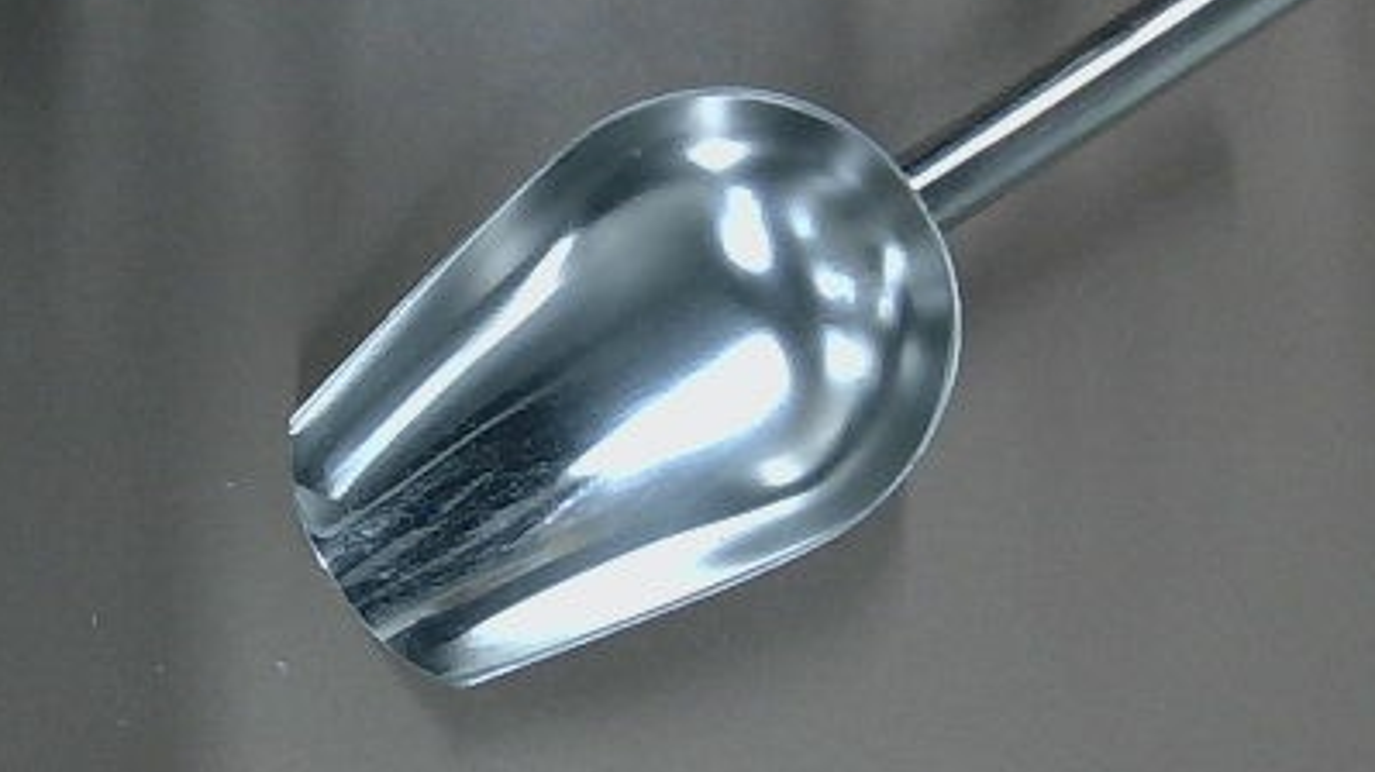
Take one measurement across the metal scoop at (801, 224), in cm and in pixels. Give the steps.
True size ≈ 8.1 cm
Edges: (682, 95), (949, 384)
Size in the image = √((949 − 682)² + (384 − 95)²) = 393 px
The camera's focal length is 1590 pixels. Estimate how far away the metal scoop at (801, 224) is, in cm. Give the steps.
Depth = focal length × true size / size in the image = 1590 × 8.1 / 393 = 32.8 cm
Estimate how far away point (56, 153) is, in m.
0.36
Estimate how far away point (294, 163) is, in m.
0.36
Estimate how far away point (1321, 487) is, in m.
0.36
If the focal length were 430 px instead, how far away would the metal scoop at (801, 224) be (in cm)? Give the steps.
Depth = focal length × true size / size in the image = 430 × 8.1 / 393 = 8.9 cm
